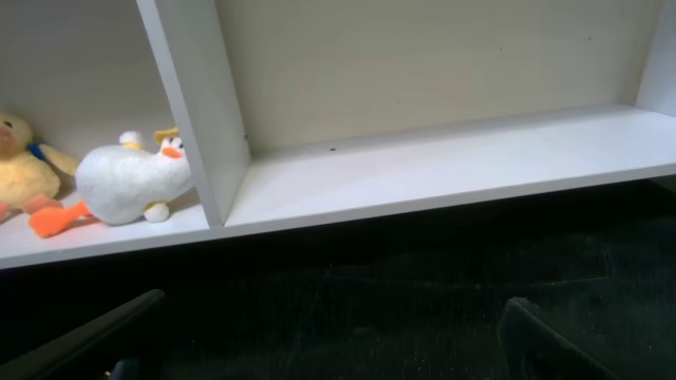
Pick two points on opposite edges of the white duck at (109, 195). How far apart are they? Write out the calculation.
Real span ≈ 7.4 cm
Edges: (103, 147), (113, 224)
Span in the image = √((113 − 103)² + (224 − 147)²) = 78 px
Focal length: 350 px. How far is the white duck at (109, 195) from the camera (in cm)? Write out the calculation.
Depth = focal length × real span / span in the image = 350 × 7.4 / 78 = 33.2 cm
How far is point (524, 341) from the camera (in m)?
0.084
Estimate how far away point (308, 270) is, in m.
0.384
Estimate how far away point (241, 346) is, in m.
0.305
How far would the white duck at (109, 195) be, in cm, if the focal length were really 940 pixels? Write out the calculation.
Depth = focal length × real span / span in the image = 940 × 7.4 / 78 = 89.2 cm
